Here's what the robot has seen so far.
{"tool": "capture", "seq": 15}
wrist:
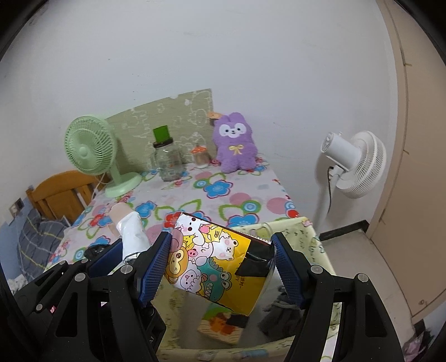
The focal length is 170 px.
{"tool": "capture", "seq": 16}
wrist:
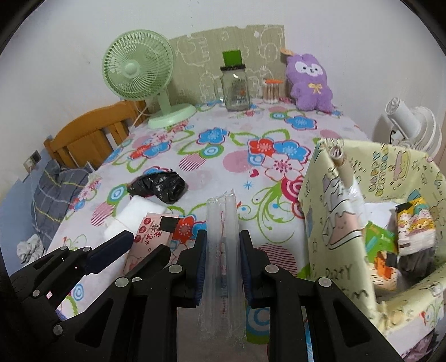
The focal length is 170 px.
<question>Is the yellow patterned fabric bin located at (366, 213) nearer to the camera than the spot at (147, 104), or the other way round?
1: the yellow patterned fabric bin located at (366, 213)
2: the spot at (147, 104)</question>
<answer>1</answer>
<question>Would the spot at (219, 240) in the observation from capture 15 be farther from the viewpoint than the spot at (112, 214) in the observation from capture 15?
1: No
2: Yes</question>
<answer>1</answer>
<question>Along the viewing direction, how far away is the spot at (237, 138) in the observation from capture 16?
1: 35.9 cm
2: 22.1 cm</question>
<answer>1</answer>
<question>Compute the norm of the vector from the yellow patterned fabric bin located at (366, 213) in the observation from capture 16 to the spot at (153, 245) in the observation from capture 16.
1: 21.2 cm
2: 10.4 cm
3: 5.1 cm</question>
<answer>1</answer>
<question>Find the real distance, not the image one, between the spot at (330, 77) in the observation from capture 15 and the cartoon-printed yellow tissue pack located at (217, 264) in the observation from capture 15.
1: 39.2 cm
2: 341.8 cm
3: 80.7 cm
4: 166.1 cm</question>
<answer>3</answer>
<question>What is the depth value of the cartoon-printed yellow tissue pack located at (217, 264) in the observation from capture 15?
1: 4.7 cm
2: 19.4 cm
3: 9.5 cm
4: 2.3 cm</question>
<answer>3</answer>
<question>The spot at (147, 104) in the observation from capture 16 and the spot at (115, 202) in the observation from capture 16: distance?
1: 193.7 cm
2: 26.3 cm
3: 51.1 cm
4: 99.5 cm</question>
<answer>3</answer>
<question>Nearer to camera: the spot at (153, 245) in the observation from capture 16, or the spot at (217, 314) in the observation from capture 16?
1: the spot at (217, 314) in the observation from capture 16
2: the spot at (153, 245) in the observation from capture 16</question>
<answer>1</answer>
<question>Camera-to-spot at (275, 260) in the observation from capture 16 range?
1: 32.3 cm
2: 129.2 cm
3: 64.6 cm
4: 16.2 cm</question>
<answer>4</answer>
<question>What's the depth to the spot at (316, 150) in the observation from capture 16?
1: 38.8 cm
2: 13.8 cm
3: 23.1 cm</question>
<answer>2</answer>
